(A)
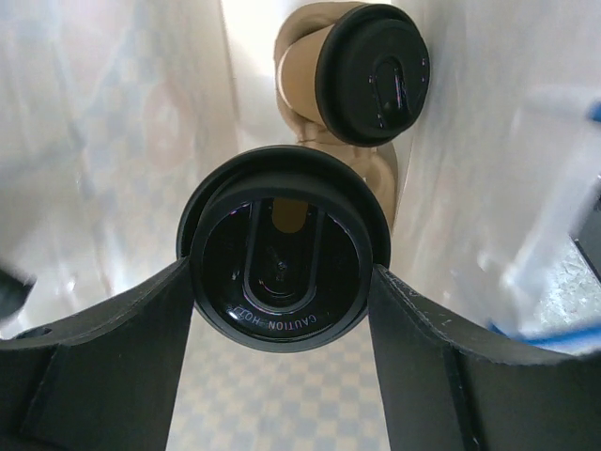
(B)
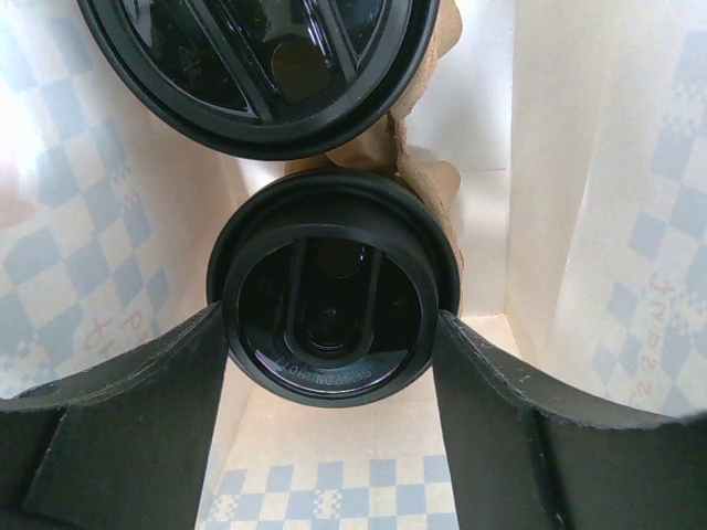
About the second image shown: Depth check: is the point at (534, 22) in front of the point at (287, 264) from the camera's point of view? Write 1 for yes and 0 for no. 0
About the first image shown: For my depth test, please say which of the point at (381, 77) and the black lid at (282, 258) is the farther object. the point at (381, 77)
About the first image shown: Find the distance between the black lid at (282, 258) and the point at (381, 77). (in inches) 5.9 in
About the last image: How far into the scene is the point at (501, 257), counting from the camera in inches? 9.7 in
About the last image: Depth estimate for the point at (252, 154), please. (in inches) 5.4 in
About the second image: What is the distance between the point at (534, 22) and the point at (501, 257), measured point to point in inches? 4.6 in
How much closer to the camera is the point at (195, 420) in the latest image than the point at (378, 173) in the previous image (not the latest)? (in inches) 8.4 in
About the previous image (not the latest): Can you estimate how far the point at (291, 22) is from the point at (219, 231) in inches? 8.6 in
